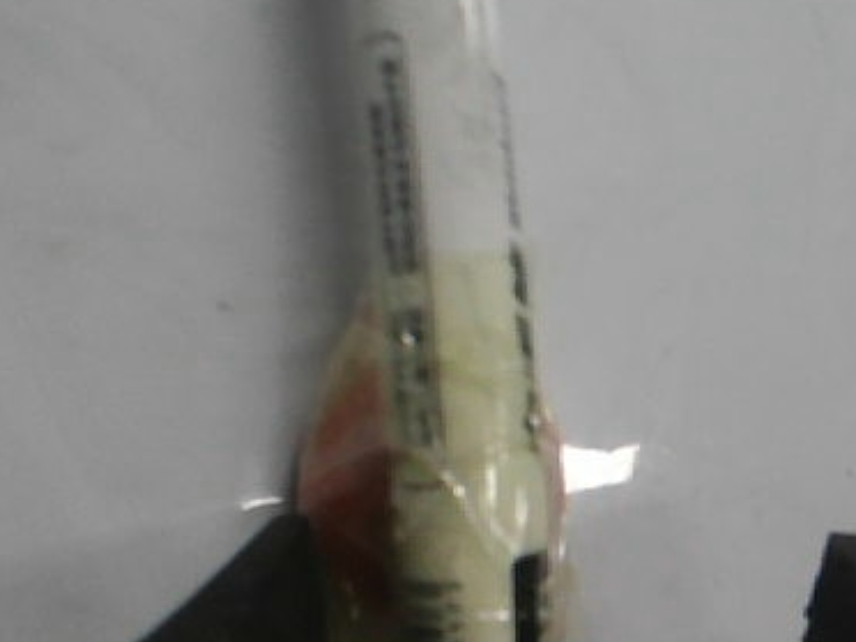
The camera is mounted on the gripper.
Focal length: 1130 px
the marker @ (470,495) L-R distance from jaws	0.9 cm left.
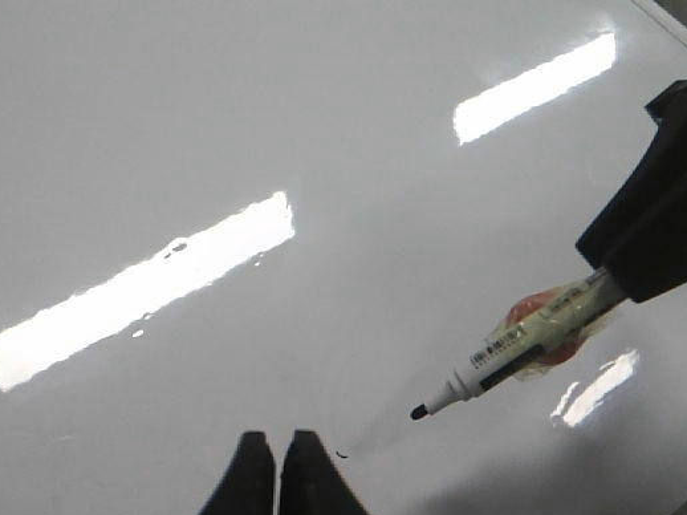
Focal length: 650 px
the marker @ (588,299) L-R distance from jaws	11.6 cm right.
